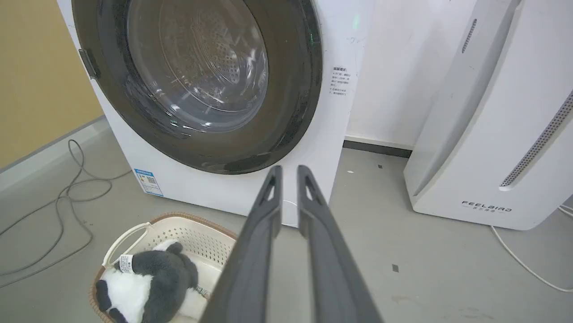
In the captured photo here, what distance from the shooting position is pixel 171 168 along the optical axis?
0.629 m

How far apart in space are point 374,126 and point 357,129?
0.067 metres

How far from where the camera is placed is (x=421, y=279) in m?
0.576

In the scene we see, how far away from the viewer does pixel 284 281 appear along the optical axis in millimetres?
566

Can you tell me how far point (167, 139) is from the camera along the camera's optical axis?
0.513 meters

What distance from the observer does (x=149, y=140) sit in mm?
528

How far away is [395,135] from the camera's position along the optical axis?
94.0 cm

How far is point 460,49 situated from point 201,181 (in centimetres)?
78.9

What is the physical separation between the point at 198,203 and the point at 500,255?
934mm

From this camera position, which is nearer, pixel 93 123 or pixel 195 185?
pixel 195 185

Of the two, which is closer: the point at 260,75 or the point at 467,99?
the point at 260,75

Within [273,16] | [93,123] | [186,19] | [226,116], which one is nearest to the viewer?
[273,16]

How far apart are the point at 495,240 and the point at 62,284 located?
4.100 feet

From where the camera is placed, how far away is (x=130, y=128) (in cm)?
56.9

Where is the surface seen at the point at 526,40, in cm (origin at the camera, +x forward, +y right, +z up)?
(38.7, 45.6, 22.4)

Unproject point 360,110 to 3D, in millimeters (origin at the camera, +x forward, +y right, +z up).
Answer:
(913, 312, 203)

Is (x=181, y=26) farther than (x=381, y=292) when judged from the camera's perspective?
No

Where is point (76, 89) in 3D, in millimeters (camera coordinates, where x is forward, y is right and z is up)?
(950, -933, 311)

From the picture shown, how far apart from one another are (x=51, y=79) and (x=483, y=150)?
1.513 meters

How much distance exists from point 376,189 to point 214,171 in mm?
611

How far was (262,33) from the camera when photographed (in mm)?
349

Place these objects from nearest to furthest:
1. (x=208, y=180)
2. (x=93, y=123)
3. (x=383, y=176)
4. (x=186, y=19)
(x=186, y=19), (x=208, y=180), (x=383, y=176), (x=93, y=123)

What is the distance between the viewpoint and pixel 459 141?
55.6 centimetres
